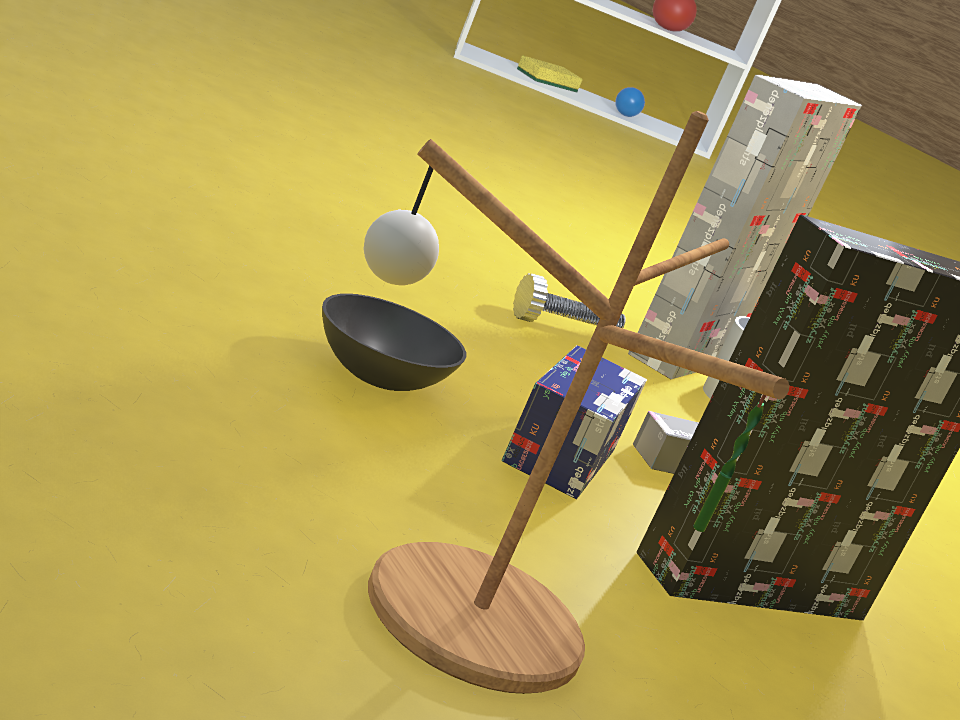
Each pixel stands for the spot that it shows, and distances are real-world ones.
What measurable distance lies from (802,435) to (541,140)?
1.414m

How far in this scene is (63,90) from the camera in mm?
1612

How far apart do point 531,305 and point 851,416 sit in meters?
0.494

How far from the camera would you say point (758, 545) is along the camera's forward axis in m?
1.057

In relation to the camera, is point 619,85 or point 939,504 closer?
point 939,504

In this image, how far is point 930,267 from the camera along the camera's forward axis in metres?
1.002

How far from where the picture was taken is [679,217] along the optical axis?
223.4 cm

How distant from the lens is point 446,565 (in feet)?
3.070

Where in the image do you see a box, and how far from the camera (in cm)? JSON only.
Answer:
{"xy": [748, 212], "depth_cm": 143.7}

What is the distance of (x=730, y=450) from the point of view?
1.018 m

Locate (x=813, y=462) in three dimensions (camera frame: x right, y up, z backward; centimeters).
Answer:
(23.7, -7.3, -103.7)

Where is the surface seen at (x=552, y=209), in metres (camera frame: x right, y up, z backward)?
(0.098, 0.203, -1.972)

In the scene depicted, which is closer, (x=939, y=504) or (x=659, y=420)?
(x=659, y=420)

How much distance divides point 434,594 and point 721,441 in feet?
0.830

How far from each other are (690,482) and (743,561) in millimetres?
70

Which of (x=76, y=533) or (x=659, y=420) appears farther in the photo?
(x=659, y=420)

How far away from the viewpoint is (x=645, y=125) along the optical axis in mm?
2840

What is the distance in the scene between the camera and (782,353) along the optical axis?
0.989m
